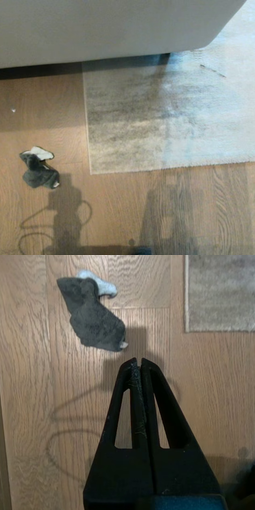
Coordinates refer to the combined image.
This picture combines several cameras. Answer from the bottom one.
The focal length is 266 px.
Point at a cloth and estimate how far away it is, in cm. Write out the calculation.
Position in the image: (92, 318)
Edges: (81, 270), (108, 350)
Span in pixels = √((108 − 81)² + (350 − 270)²) = 84 px
Actual span ≈ 16.6 cm
Distance = focal length × actual span ÷ span in pixels = 266 × 16.6 ÷ 84 = 52.6 cm
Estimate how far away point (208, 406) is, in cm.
58.4
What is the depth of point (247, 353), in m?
0.564
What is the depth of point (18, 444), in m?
0.599
